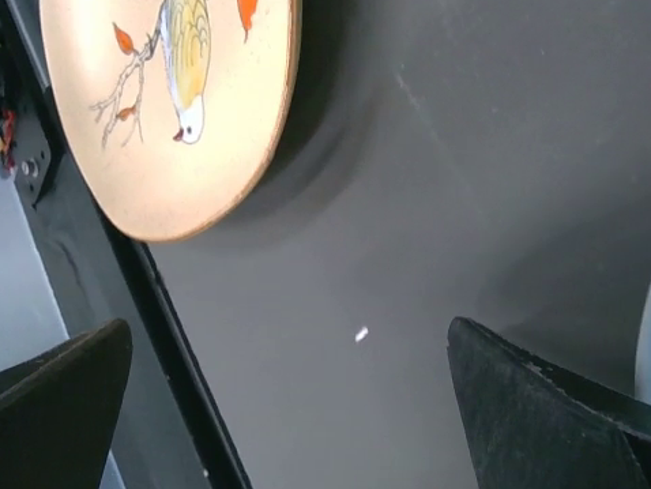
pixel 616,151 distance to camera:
12.5cm
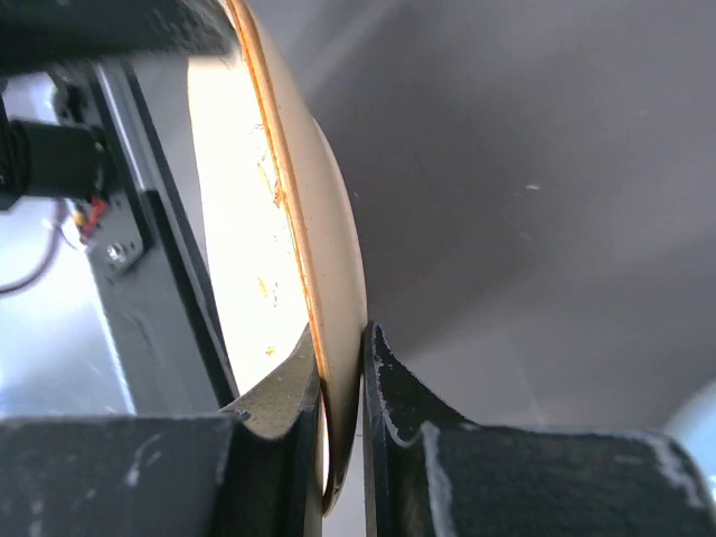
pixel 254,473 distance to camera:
4.1cm
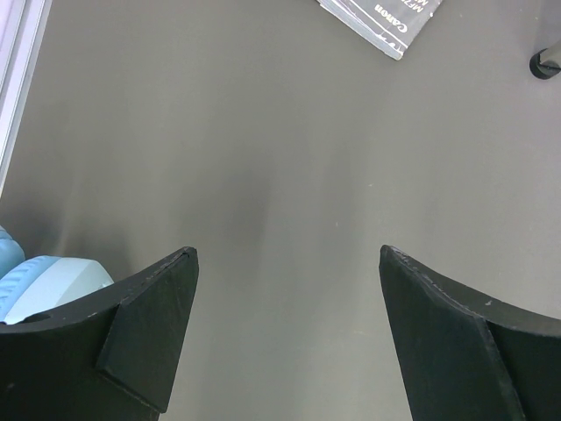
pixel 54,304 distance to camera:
16.6cm
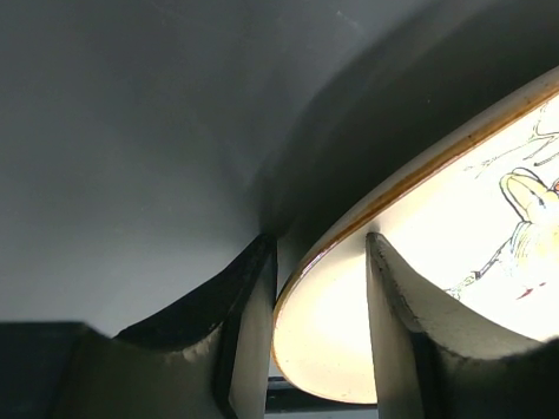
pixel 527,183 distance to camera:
14.8cm
